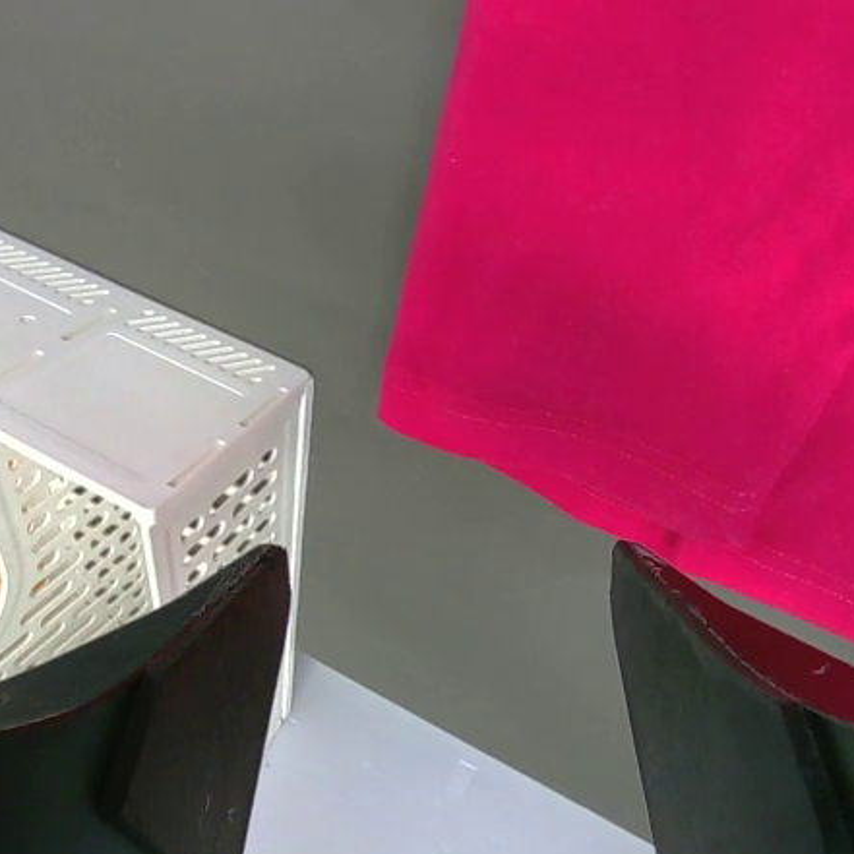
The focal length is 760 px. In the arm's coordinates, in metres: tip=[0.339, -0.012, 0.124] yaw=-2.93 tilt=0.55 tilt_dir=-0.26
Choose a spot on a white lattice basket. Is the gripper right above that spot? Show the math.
White lattice basket: at (47, 450)
Going straight down, the gripper lands at: (610, 357)
Error right in the picture ≈ -0.151 m
Error up in the picture ≈ -0.030 m
Picture right, in the arm's axes = (cos(yaw), sin(yaw)) = (cos(-2.93), sin(-2.93)) = (-0.978, -0.210)
Picture up, in the arm's axes = (-sin(yaw), cos(yaw)) = (0.210, -0.978)
Move = error right × picture right + error up × picture up = -0.151 × (-0.978, -0.210) + (-0.030) × (0.210, -0.978) = (0.141, 0.061) m
New position = tip + move = (0.339, -0.012) + (0.141, 0.061) = (0.480, 0.049) m
Distance to move = √(0.141² + 0.061²) = 0.154 m
Lined up (within 0.02 m)? 0.154 ≥ 0.02, so no
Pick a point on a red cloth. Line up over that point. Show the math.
Red cloth: at (731, 279)
Going straight down, the gripper lands at: (610, 357)
Error right in the picture ≈ 0.028 m
Error up in the picture ≈ 0.028 m
Picture right, in the arm's axes = (cos(yaw), sin(yaw)) = (cos(-2.93), sin(-2.93)) = (-0.978, -0.210)
Picture up, in the arm's axes = (-sin(yaw), cos(yaw)) = (0.210, -0.978)
Move = error right × picture right + error up × picture up = 0.028 × (-0.978, -0.210) + 0.028 × (0.210, -0.978) = (-0.022, -0.033) m
New position = tip + move = (0.339, -0.012) + (-0.022, -0.033) = (0.317, -0.045) m
Distance to move = √((-0.022)² + (-0.033)²) = 0.040 m
Lined up already (within 0.02 m)? 0.040 ≥ 0.02, so no
